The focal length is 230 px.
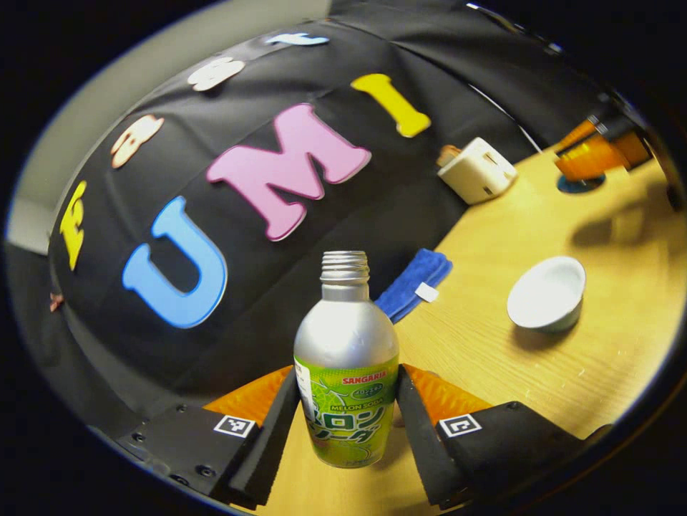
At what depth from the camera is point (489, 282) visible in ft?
1.06

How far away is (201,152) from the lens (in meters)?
0.48

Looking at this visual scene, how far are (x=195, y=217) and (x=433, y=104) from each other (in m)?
0.82

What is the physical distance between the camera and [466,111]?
0.54m

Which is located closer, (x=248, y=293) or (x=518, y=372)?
(x=518, y=372)

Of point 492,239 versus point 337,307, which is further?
point 492,239

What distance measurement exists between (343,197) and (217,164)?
351mm

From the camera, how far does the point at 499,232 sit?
0.42 meters

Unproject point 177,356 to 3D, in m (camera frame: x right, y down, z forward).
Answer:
(-0.470, 0.311, 0.464)

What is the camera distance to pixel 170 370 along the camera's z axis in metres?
0.45

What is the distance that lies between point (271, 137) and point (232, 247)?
341 millimetres

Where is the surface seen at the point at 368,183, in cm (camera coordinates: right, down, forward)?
(6.4, -22.4, 57.3)

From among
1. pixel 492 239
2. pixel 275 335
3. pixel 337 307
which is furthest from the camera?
pixel 275 335

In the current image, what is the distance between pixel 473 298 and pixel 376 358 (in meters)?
0.30

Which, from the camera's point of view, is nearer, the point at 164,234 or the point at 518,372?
the point at 518,372

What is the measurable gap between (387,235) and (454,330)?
1.154 feet

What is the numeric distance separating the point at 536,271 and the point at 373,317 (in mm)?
176

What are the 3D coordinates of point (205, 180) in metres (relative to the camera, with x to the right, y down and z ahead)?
(-0.358, -0.229, 0.483)

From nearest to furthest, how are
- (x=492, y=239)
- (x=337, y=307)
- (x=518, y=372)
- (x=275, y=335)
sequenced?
(x=337, y=307), (x=518, y=372), (x=492, y=239), (x=275, y=335)

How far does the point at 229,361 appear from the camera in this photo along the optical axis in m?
0.51

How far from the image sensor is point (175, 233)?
468 mm

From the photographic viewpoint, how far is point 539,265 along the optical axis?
160 millimetres

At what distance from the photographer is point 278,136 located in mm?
510
